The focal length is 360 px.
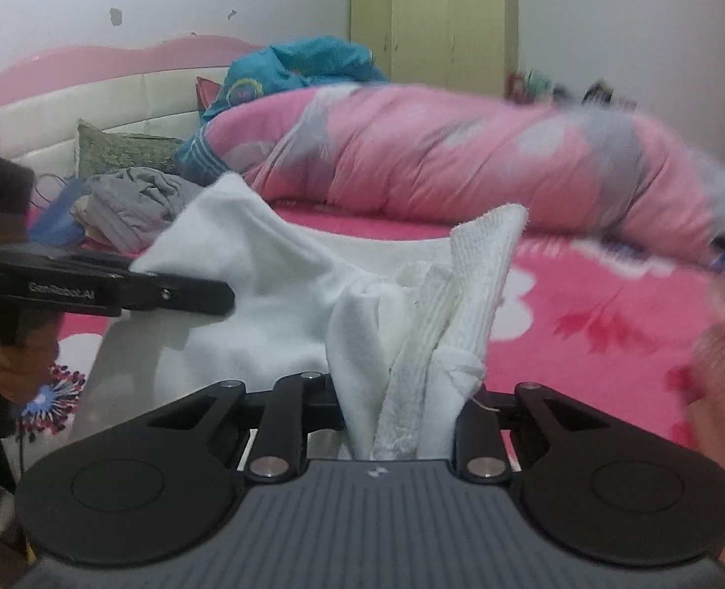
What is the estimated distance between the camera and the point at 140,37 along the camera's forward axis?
3.378 feet

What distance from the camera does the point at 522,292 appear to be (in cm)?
49.3

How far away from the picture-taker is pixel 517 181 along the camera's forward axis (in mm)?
594

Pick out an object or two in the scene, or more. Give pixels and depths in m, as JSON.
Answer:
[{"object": "rolled pink quilt", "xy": [469, 164], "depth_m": 0.617}, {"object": "headboard", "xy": [100, 100], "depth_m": 0.958}]

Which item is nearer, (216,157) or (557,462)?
(557,462)

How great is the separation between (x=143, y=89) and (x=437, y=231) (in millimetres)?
1291

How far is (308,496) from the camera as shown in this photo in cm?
5.1

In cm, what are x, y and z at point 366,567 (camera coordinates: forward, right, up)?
(3.8, 0.0, -3.5)

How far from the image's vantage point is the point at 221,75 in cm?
136.7

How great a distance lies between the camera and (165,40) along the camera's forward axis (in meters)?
1.134

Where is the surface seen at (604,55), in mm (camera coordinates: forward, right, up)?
(1617, 1559, 1522)

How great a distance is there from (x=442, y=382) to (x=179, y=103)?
5.331 ft

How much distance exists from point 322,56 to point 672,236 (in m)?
1.080

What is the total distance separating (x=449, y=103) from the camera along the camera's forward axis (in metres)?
0.703

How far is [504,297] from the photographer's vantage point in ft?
1.591

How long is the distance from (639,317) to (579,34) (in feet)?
7.679

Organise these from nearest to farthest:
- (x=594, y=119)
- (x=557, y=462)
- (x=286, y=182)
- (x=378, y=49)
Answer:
(x=557, y=462) < (x=594, y=119) < (x=286, y=182) < (x=378, y=49)

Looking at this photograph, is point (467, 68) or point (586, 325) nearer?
point (586, 325)
